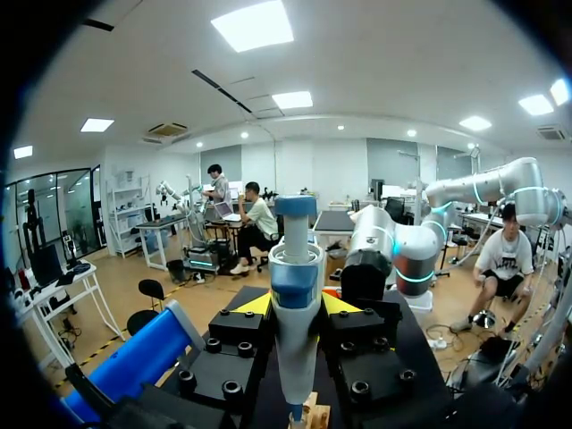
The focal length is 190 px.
Where along the depth axis is the spot at pixel column 231, row 71, counting from the camera (m)? Leave out the unit. Answer: 1.60
How much distance separates the camera from the spot at pixel column 206, row 276 (m)? Leave out the unit. Answer: 2.42
I'm trying to figure out if the spot at pixel column 276, row 126 or the spot at pixel column 291, row 77 is closer to the camera. Which? Answer: spot at pixel column 291, row 77
How far from the camera would you say the spot at pixel column 389, row 152 is (m)? Leave out the unit. Answer: 4.74
Is the spot at pixel column 291, row 107 set back farther from the camera than the spot at pixel column 236, row 79? True or false? Answer: true
